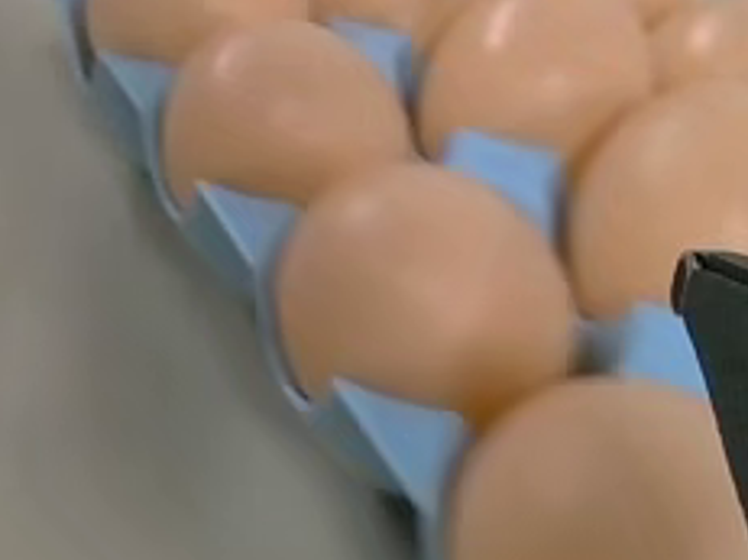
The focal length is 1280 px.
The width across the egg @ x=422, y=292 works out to 42 mm.
